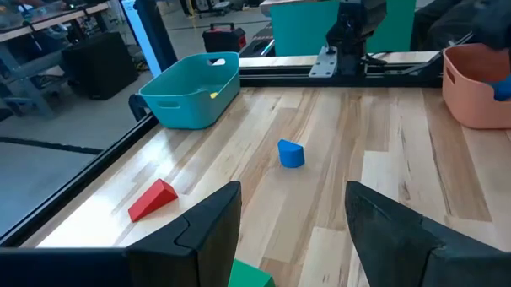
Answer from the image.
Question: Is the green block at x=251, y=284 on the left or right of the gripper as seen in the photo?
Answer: left

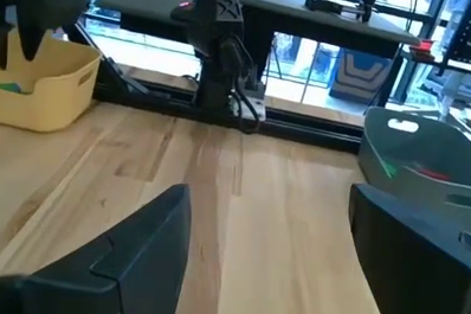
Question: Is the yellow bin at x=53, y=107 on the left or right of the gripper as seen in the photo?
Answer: left

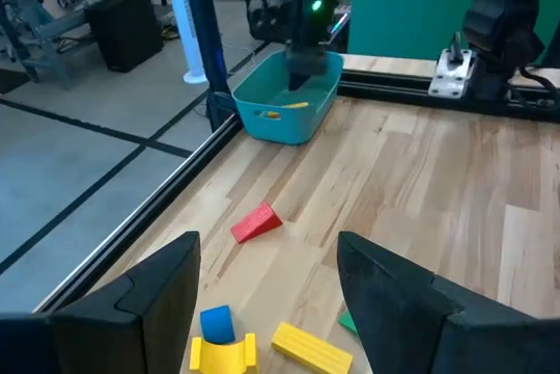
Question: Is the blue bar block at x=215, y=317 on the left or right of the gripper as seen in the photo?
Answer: left

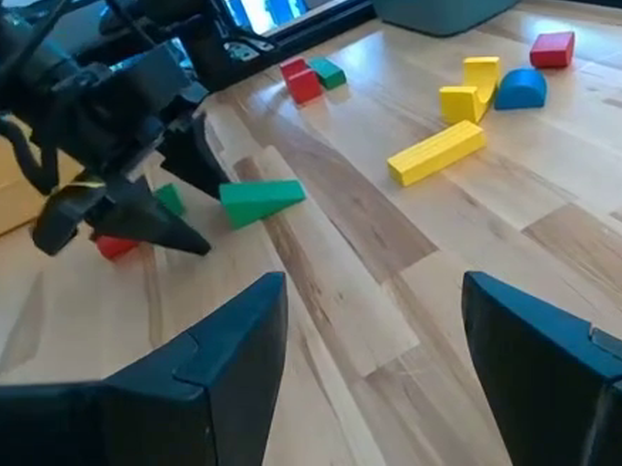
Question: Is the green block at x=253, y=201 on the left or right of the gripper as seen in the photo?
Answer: left

